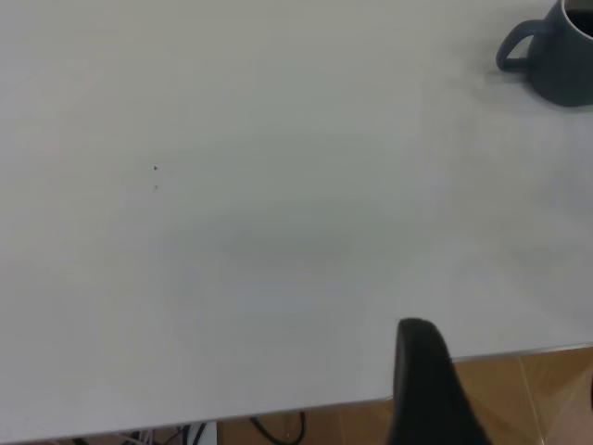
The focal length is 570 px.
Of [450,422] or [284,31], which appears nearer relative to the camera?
[450,422]

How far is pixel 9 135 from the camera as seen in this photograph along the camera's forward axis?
57.9cm

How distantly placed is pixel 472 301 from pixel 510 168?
14.3 centimetres

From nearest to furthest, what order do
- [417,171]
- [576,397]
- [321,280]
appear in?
[321,280] < [417,171] < [576,397]

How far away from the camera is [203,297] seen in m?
0.505

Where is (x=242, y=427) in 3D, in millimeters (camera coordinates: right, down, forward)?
(-154, 507, 1455)

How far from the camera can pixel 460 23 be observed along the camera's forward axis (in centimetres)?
62.7

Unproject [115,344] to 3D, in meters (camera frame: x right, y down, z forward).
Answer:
(-0.160, 0.099, 0.489)

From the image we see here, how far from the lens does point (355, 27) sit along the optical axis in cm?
62.8

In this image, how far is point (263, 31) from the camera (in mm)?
628

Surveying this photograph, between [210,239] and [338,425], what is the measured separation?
1.050 meters

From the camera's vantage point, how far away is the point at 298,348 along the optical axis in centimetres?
48.4

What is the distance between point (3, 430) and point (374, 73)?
477 mm

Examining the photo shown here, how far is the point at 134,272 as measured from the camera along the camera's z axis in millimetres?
516

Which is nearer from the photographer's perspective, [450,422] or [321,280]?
[450,422]

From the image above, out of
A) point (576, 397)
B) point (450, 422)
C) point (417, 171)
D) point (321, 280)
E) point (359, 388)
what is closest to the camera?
point (450, 422)

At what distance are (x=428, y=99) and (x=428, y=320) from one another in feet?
0.768

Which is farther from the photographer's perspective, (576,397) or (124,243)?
(576,397)

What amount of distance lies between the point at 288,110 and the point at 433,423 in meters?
0.523

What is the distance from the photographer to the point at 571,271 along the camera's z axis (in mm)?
507

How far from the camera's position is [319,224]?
1.743ft

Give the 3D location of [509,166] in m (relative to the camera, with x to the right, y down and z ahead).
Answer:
(0.199, -0.061, 0.552)

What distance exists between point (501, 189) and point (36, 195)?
444 mm
